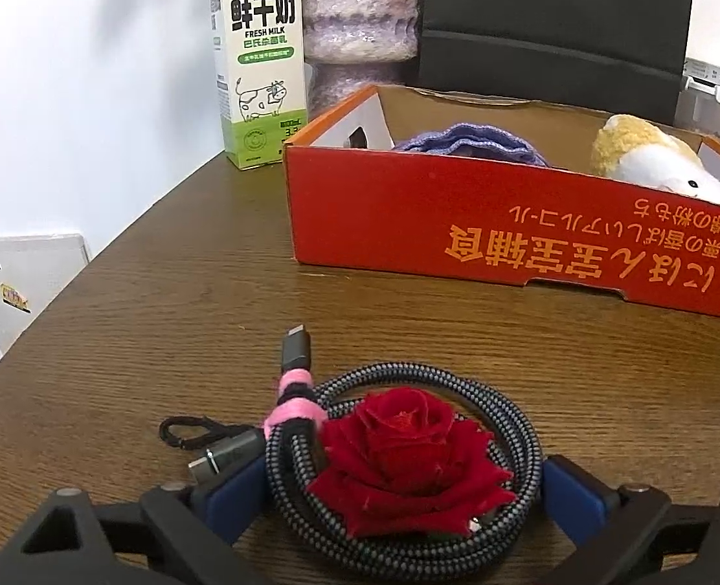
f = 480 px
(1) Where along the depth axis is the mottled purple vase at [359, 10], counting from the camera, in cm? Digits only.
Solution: 38
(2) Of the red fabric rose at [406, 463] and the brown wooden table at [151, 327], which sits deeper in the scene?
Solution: brown wooden table
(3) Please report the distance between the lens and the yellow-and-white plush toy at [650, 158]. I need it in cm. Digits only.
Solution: 24
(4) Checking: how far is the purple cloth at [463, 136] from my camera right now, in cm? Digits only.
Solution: 28
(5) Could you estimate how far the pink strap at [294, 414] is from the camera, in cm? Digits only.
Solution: 15
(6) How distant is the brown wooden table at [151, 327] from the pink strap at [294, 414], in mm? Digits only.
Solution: 128
